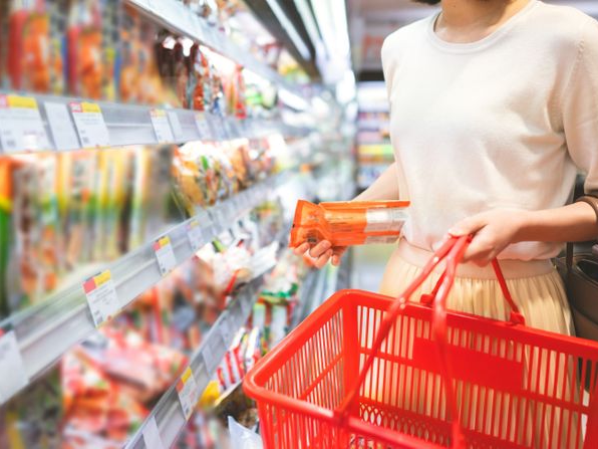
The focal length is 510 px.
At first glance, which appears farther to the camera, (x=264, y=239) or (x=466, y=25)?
(x=264, y=239)

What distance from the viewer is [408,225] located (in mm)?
1081

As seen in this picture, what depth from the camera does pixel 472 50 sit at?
0.99 m

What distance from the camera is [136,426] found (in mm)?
1046

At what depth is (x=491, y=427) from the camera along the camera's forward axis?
99cm

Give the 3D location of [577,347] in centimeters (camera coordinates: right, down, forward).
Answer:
(50, 22, 90)

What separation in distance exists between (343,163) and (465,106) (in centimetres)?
590

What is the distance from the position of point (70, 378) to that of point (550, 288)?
954 mm

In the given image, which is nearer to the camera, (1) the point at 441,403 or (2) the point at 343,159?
(1) the point at 441,403

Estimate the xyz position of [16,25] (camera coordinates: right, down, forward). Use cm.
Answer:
(-43, -30, 78)

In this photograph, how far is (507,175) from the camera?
971 mm

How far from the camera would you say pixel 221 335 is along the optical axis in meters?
1.54

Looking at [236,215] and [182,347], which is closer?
[182,347]

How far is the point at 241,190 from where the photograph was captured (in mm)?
2132

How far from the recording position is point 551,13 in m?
0.91

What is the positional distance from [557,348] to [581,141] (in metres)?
0.38

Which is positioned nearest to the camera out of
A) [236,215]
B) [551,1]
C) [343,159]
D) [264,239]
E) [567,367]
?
[567,367]

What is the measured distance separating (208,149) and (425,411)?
1.21 meters

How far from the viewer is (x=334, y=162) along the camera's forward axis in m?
6.15

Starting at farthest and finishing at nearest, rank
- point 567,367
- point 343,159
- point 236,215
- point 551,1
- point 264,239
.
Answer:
point 343,159 → point 551,1 → point 264,239 → point 236,215 → point 567,367

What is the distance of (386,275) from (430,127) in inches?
14.6

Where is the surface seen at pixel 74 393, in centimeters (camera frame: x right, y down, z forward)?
(-42, 31, 95)

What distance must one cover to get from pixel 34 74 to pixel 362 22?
5.55m
